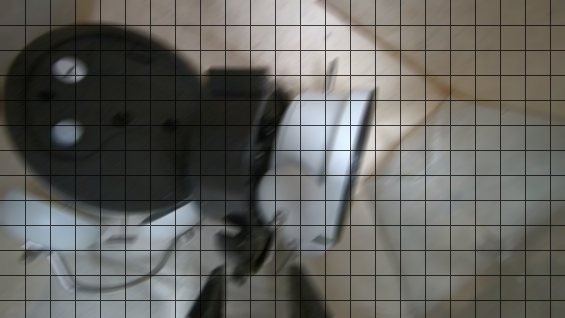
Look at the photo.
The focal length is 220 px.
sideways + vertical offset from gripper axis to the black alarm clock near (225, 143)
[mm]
The offset is 20 millimetres to the left and 32 millimetres up.
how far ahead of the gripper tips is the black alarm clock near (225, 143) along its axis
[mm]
Something like 51 millimetres.
